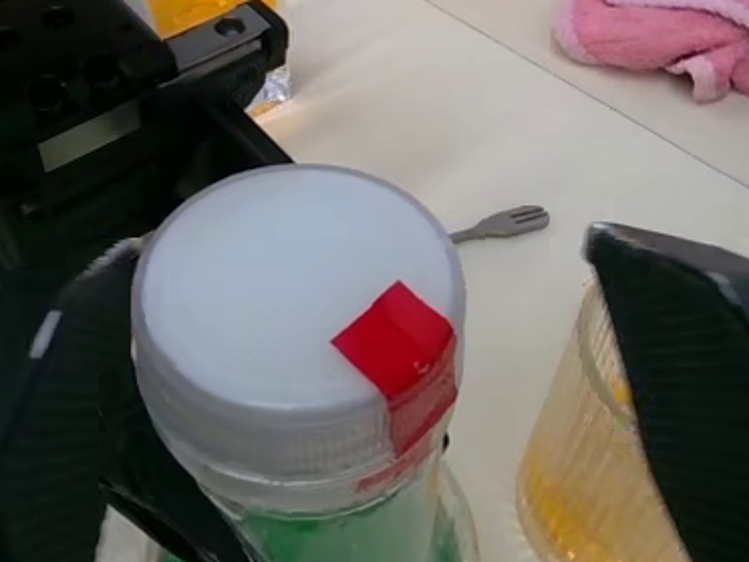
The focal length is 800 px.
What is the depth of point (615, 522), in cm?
21.3
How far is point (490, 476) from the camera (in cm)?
27.2
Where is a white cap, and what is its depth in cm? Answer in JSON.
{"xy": [276, 256], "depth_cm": 9.1}
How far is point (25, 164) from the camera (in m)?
0.13
